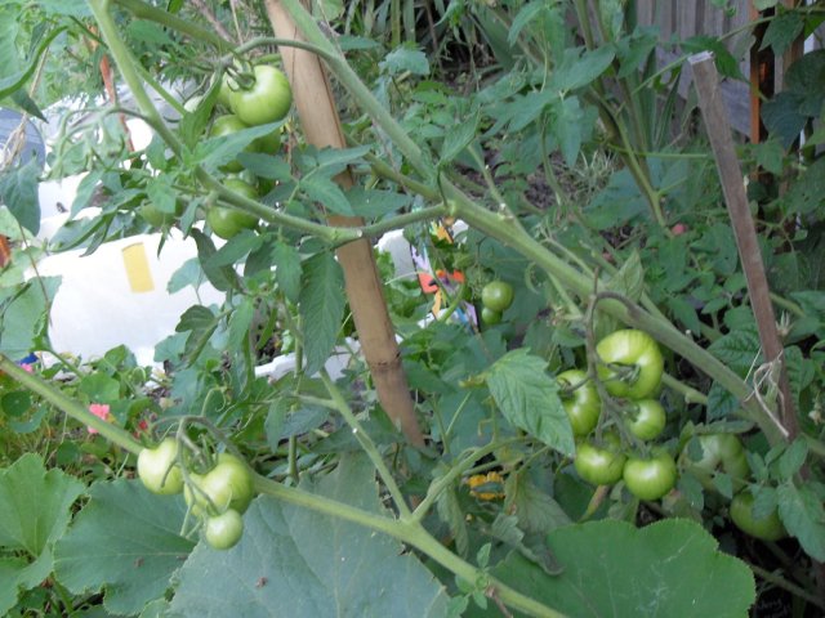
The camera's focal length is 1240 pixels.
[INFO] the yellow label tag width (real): 3 centimetres.
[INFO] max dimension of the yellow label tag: 7 centimetres.
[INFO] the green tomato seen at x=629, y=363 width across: 7 centimetres.
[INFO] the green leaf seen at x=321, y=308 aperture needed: 4 centimetres.
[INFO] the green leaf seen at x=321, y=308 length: 11 centimetres.
